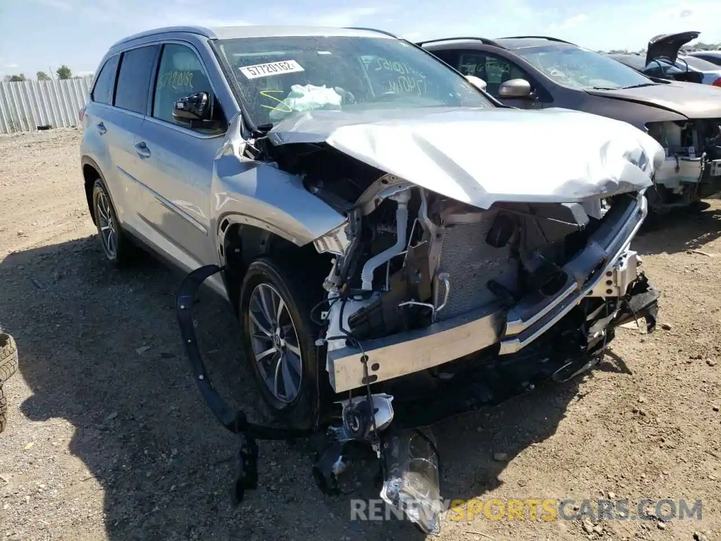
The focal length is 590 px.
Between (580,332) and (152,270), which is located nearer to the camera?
(580,332)

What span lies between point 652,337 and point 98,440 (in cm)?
341

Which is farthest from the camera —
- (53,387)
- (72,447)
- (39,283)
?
(39,283)

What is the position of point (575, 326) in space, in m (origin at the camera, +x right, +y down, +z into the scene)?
(1.12, 0.29, 3.07)

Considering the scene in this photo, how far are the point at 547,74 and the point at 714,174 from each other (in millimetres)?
2097

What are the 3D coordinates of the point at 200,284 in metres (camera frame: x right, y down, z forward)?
(-0.92, 0.08, 3.38)

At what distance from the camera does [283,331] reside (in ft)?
9.58

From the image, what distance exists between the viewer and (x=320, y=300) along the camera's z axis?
2.66 m

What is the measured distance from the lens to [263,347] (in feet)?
10.5

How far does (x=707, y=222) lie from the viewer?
6.12m

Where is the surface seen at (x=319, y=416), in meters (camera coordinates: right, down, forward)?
(-0.18, 0.65, 2.64)

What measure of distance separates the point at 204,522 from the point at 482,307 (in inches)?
60.4

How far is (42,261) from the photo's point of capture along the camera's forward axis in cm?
603

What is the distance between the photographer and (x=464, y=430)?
307cm

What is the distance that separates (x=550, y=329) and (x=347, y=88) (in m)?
1.84

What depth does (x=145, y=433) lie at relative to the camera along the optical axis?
10.5ft

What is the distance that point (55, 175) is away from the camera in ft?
35.2

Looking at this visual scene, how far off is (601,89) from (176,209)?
487cm

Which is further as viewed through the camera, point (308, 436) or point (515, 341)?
point (308, 436)

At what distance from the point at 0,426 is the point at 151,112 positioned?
2223mm

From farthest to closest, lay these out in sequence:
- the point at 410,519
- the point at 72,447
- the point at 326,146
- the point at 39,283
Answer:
the point at 39,283 → the point at 72,447 → the point at 326,146 → the point at 410,519

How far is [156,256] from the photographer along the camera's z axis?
14.8 feet

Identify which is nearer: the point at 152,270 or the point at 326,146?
the point at 326,146
